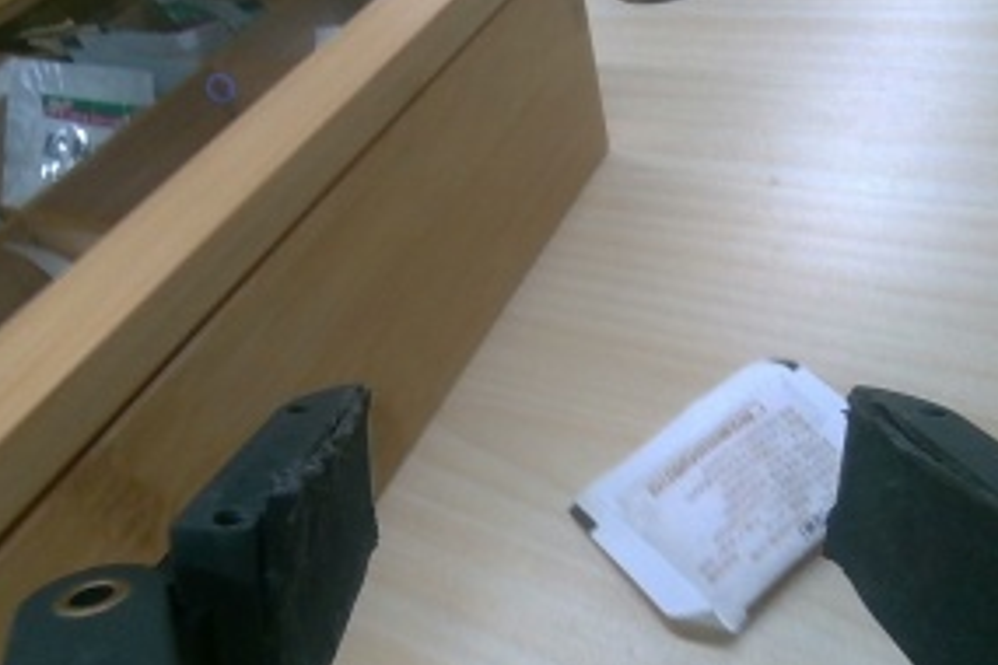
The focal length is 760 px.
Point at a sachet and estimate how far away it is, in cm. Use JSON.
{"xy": [723, 488], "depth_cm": 17.5}
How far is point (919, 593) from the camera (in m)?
0.081
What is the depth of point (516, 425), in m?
0.207
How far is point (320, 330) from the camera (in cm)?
16.7
